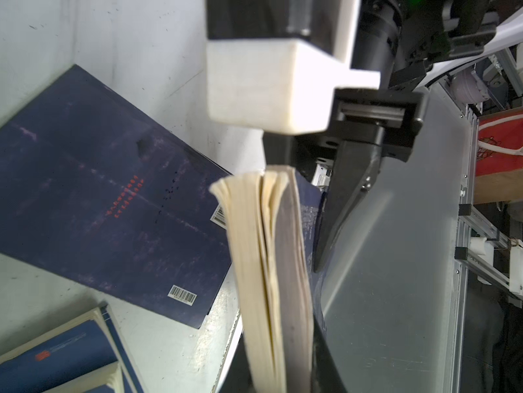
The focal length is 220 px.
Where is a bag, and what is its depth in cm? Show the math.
Pixel: (515, 134)
Edge pixels: (513, 109), (514, 199)
Size in the image = sqrt((514 - 513)^2 + (199 - 109)^2) = 90 px
Real size ≈ 26.1 cm
Distance from the camera = focal length * real size / size in the image = 220 * 26.1 / 90 = 63.8 cm
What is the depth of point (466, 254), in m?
0.529
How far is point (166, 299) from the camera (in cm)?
20.7
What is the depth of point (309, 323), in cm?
6.6
